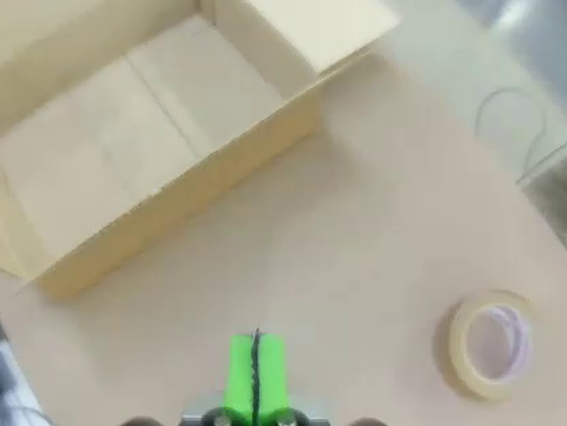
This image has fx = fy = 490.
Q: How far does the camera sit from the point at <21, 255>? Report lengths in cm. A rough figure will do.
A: 44 cm
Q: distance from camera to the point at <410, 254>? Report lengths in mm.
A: 532 mm
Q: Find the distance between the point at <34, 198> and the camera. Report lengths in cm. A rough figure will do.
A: 54 cm
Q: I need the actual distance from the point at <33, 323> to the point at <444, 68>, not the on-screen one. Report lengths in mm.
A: 1637 mm
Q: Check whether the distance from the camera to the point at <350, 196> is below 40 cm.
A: No
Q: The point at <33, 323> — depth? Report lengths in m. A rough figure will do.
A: 0.49 m
